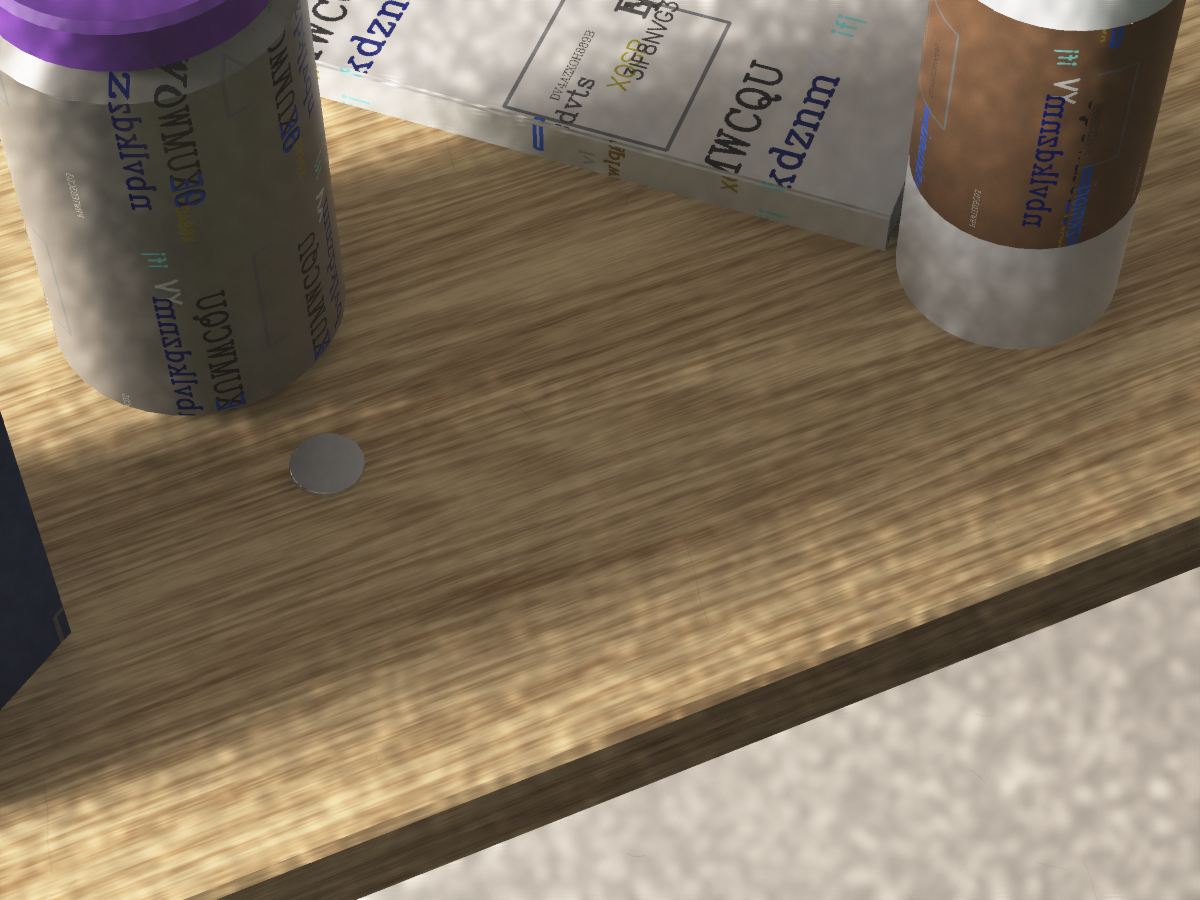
> Is the coin @ <327, 465> less than 51in away from where the picture was taken? Yes or no?
yes
> Estimate the true distance between the spot at <70, 294> and the coin @ <327, 465>.
I get 3.0in.
> From where this photo was taken, how far away is the spot at <1166, 91>?
28.5in from the camera.
> In this picture, how far from the camera is the spot at <174, 339>?
The depth is 24.6in.
> Find which of the spot at <667, 827> and the spot at <761, 30> lies farther from the camera.
The spot at <667, 827>, I'd say.
> Which of the two, the spot at <13, 634> or the spot at <345, 235>, is further from the camera?
The farther one is the spot at <345, 235>.
